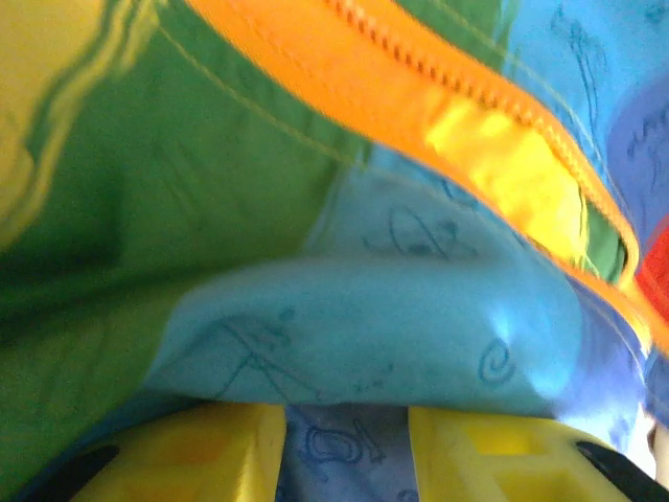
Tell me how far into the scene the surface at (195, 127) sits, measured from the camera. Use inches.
2.9 in
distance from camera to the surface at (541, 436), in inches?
2.6 in
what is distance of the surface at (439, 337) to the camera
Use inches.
2.8 in
